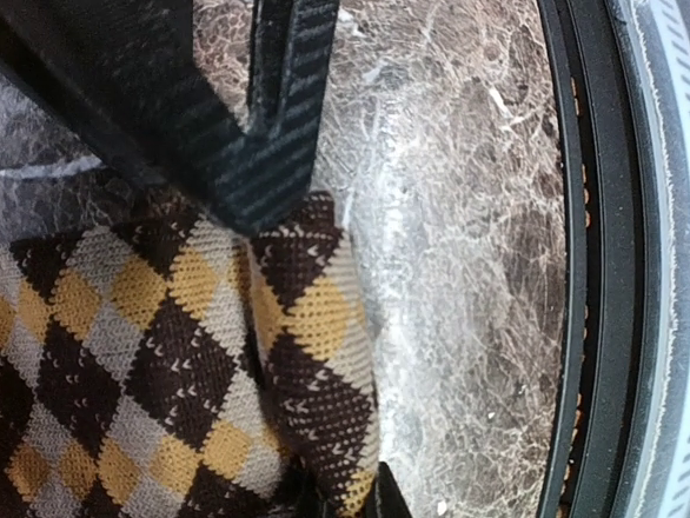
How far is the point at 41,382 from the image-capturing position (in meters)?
0.075

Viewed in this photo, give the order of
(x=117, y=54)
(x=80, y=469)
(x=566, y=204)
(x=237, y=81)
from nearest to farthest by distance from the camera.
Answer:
(x=117, y=54), (x=80, y=469), (x=237, y=81), (x=566, y=204)

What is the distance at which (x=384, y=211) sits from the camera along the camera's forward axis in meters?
0.110

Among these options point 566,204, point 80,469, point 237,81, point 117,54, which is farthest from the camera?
point 566,204

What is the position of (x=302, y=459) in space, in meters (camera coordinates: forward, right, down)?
(0.086, -0.010, 0.047)

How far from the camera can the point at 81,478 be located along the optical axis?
74 millimetres

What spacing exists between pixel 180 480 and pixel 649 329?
6.82 inches

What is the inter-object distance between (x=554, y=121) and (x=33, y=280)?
0.166 m

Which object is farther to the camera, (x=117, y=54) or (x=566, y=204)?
(x=566, y=204)

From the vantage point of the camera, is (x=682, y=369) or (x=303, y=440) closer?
(x=303, y=440)

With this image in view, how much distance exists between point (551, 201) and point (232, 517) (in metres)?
0.135

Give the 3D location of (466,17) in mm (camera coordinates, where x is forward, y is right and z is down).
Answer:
(121, 43, -85)

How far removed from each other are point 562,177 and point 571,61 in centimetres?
5.5

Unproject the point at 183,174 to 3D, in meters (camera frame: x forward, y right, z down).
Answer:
(0.044, -0.019, -0.010)

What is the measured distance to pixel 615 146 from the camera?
13.2cm

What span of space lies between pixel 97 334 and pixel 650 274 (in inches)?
7.49

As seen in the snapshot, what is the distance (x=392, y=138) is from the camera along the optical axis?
0.365 ft

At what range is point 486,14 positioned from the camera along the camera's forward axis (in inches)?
4.84

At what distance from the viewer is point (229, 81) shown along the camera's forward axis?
102 mm

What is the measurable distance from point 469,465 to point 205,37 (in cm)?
15.3

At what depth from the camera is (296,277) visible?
84 millimetres

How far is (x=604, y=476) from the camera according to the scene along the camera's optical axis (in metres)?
0.124

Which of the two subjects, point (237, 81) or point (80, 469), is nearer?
point (80, 469)
